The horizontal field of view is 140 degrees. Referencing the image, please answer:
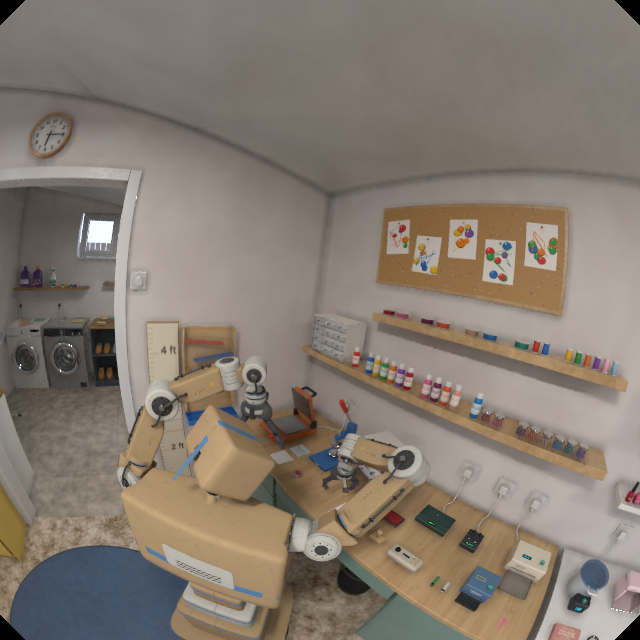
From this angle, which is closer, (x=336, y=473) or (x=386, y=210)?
(x=336, y=473)

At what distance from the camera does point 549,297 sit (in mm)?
676

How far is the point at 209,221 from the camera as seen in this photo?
117.5 centimetres

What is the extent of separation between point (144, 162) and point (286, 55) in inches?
32.38

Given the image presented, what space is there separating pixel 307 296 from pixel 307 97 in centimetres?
115.2

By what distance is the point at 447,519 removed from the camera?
77.4cm

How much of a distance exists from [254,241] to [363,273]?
0.622m

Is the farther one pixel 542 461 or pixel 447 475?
pixel 447 475

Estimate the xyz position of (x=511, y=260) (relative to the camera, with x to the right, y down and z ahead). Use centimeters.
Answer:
(72.1, -22.4, 78.7)

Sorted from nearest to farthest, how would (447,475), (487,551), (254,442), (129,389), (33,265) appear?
1. (254,442)
2. (487,551)
3. (447,475)
4. (129,389)
5. (33,265)

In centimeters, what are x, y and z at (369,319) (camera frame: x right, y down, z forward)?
(26.3, -0.3, 137.7)

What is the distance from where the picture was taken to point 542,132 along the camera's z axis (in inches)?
18.24

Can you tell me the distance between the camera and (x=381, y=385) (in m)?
1.099

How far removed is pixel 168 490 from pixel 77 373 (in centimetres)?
331.7

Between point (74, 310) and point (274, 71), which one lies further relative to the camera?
point (74, 310)

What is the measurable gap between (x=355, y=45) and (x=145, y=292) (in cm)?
127.7

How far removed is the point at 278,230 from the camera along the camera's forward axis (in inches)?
56.31

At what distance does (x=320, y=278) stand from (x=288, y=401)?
2.816 feet

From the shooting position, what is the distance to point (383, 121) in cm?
76.2

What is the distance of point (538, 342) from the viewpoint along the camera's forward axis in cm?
65.2

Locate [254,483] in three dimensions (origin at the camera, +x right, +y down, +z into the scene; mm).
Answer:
(-136, 339, 459)

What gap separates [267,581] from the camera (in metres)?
0.362

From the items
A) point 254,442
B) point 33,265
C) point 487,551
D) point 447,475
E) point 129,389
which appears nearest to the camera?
point 254,442
